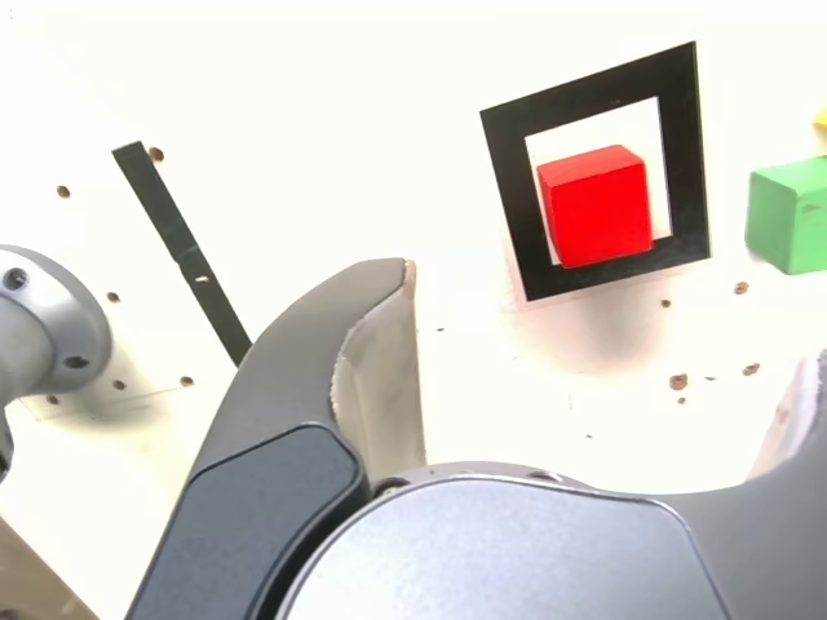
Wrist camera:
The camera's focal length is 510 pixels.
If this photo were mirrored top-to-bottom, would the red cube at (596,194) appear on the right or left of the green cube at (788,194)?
left
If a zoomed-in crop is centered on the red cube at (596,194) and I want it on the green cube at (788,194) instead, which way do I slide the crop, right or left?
right
